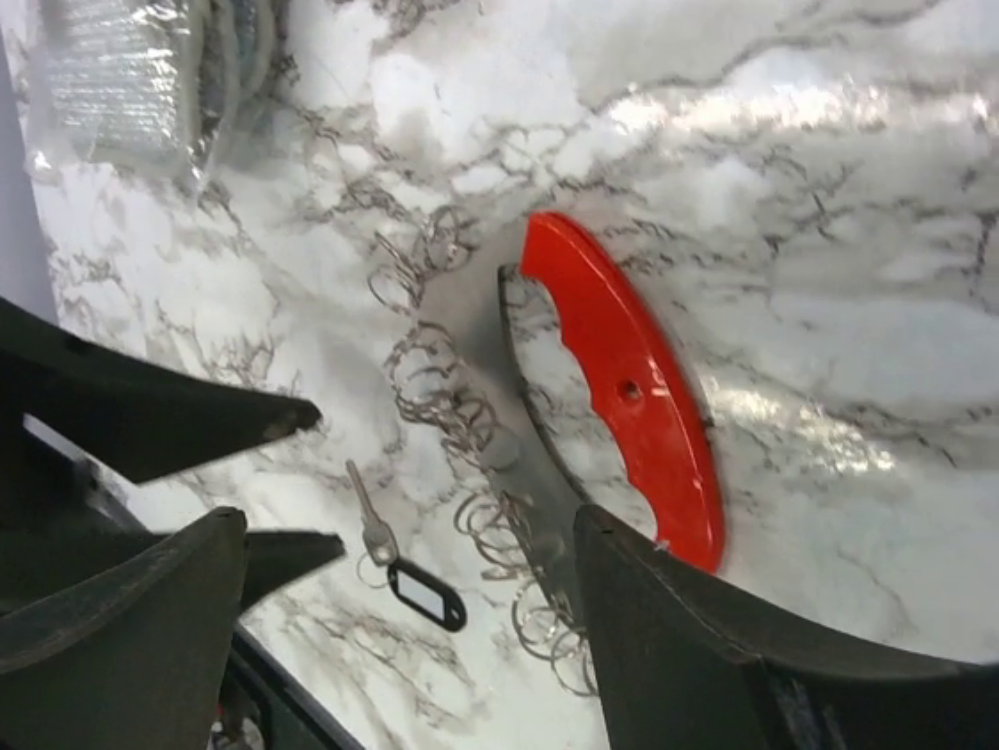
Q1. How far left/right must the TCP travel to sit in line with the silver key at pixel x=381, y=542? (in metres) Number only. Count left as positive.
A1. 0.018

Q2. How far does the silver key at pixel x=381, y=542 lie from the point of view of this shot? (in metres) Number only.
A2. 0.330

